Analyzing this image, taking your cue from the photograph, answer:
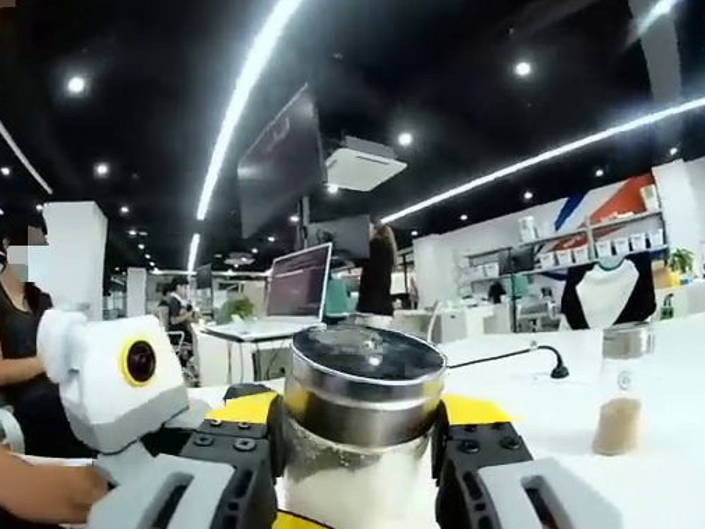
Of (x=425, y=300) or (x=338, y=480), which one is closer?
(x=338, y=480)

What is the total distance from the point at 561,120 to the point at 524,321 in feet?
9.34

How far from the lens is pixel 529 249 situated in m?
3.26

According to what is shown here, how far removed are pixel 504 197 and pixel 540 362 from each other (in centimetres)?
528.5

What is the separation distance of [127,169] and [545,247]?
6.76 m

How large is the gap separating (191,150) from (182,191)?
1.22 meters

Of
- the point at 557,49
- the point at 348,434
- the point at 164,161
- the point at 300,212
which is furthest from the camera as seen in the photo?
the point at 164,161

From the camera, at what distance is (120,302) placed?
5049 millimetres

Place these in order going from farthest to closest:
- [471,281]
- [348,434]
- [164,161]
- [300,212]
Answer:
[471,281] → [164,161] → [300,212] → [348,434]

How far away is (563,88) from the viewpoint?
85.13 inches

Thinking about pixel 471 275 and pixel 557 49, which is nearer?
pixel 557 49

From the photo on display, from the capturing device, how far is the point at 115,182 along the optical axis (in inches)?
131.49

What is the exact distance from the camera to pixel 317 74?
7.707ft

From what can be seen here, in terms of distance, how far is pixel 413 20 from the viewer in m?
1.72

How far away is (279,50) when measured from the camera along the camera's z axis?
2005 millimetres

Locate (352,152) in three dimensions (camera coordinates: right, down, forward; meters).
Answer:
(-0.003, -1.210, 3.037)

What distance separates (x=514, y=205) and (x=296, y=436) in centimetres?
584.6

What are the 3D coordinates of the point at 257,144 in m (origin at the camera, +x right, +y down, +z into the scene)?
(-0.369, -0.465, 1.036)

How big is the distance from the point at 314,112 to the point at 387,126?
2.78 meters

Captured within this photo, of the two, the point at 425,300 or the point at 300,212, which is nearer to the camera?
the point at 300,212

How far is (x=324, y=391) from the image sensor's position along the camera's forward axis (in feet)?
0.27

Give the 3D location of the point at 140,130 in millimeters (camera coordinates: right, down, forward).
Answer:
(-2483, -1561, 2513)

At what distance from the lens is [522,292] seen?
3323 mm
